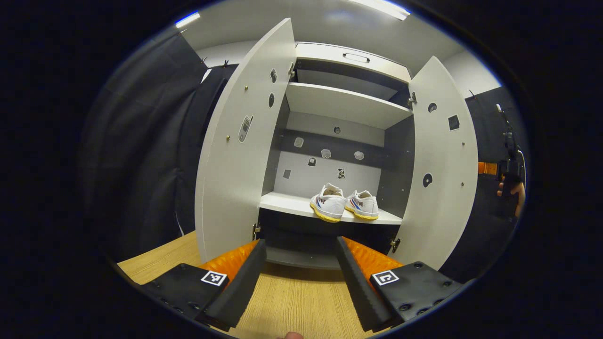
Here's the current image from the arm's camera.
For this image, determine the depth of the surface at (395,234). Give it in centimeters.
Depth: 41.7 cm.
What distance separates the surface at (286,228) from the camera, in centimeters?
Roughly 67.9 cm.
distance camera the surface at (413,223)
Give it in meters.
Somewhere near 0.339 m.
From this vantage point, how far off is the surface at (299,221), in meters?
Its depth is about 0.676 m.
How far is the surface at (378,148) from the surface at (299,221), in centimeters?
It comes to 58.1 cm.
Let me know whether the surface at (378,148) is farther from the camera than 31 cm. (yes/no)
Yes.
